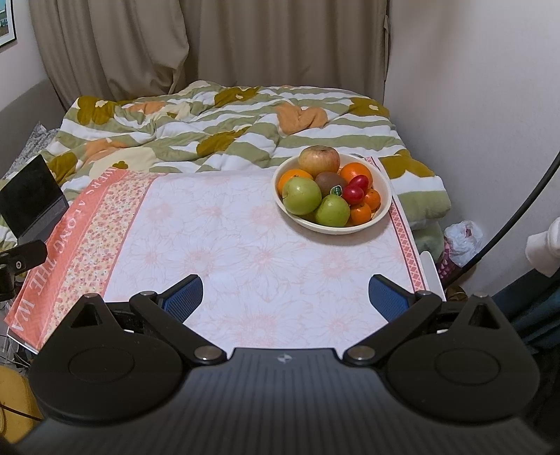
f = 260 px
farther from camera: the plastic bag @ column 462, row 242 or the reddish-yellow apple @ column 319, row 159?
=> It would be the plastic bag.
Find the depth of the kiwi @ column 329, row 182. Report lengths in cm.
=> The camera is 39.6 centimetres from the kiwi @ column 329, row 182.
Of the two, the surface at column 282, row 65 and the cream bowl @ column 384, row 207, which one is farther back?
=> The surface at column 282, row 65, by depth.
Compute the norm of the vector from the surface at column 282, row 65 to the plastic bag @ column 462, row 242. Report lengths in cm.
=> About 128.0 centimetres, straight-line.
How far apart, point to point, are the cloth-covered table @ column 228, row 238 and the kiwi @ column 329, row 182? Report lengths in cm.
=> I get 17.7 centimetres.
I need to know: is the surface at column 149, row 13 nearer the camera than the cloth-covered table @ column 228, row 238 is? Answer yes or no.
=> No
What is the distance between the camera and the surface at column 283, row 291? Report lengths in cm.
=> That's 33.5 centimetres.
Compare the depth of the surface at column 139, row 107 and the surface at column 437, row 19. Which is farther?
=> My answer is the surface at column 139, row 107.
